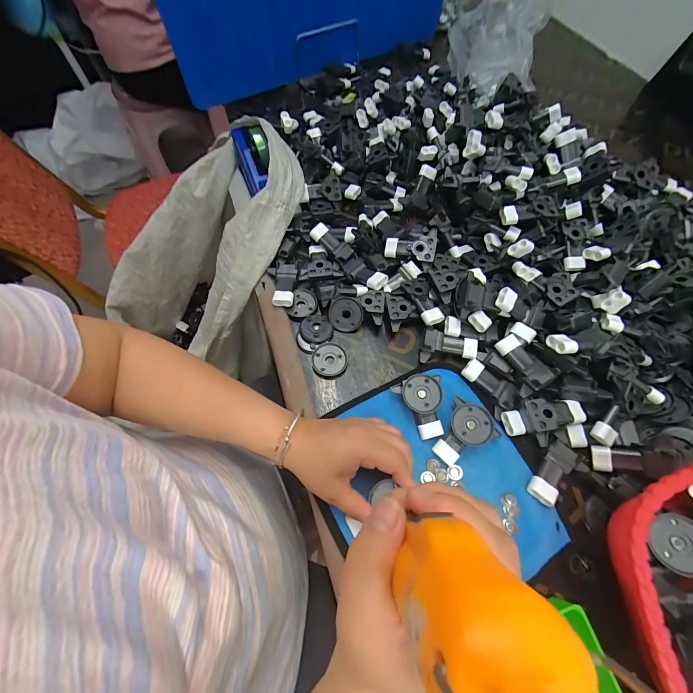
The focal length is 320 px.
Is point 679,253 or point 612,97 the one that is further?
point 612,97

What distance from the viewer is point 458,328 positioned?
1.270 ft

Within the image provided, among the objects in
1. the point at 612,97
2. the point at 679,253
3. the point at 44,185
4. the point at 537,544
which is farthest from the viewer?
the point at 44,185

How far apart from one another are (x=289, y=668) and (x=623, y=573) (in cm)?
31.1

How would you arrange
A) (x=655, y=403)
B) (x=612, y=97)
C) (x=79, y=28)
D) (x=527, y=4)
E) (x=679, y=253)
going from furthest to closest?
(x=79, y=28) > (x=612, y=97) > (x=527, y=4) > (x=679, y=253) > (x=655, y=403)

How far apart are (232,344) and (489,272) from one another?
1.451 ft

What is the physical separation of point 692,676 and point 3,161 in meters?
1.21

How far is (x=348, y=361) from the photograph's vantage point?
38.9 cm

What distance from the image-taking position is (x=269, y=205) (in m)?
0.42

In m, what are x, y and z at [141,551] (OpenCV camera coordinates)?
(-0.127, 0.127, 0.197)

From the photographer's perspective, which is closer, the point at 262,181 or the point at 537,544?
the point at 537,544

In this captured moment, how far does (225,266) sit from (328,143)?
27.6 centimetres

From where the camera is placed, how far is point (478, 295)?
37.2 cm

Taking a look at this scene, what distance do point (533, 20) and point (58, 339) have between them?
0.78m

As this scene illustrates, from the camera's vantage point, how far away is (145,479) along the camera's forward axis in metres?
0.24

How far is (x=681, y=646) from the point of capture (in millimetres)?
222

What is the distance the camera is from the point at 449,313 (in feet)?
1.30

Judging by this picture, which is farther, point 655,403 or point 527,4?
point 527,4

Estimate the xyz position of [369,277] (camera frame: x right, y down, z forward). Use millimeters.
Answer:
(30, -89, 411)

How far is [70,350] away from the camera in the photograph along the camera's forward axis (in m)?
0.24

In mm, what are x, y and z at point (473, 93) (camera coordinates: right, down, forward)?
(194, -387, 487)

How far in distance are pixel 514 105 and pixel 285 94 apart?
1.353 feet

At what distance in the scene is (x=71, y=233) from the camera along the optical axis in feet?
2.49
